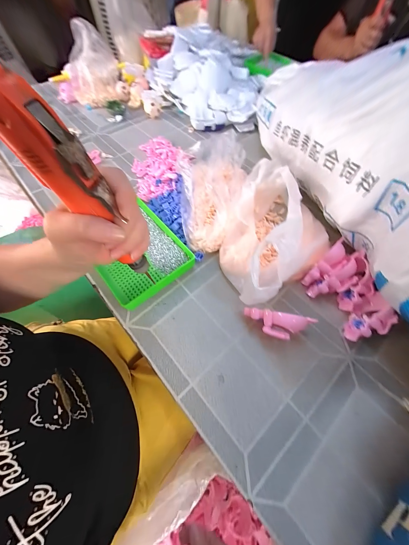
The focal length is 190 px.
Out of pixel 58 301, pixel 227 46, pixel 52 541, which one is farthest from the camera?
pixel 227 46

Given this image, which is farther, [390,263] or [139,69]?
[139,69]

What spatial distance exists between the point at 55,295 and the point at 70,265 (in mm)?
345

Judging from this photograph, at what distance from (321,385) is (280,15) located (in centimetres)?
136.8

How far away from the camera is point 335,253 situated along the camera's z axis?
332 mm

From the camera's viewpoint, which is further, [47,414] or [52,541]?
[52,541]

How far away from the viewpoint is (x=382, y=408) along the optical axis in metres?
0.272

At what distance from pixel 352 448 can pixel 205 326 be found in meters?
0.252

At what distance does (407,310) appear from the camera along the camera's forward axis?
251mm

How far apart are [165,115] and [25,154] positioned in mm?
678

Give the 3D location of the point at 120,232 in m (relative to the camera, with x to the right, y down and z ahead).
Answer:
(-0.076, -0.037, 0.172)

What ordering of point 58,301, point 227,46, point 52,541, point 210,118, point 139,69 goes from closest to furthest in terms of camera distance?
point 52,541 → point 58,301 → point 210,118 → point 139,69 → point 227,46

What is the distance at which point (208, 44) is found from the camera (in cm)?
65.5

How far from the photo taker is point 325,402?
0.899ft

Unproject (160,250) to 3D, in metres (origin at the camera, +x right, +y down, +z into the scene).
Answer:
(-0.086, -0.042, 0.367)

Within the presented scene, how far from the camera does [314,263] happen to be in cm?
33.9

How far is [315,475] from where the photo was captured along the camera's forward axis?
0.778 feet

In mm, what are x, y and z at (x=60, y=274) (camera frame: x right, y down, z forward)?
(-190, 2, 251)

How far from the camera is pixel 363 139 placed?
27.7 cm

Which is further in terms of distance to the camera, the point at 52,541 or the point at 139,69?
the point at 139,69

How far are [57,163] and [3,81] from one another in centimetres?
4.1

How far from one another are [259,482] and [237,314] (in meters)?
0.208

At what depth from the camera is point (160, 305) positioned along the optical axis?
1.101 ft
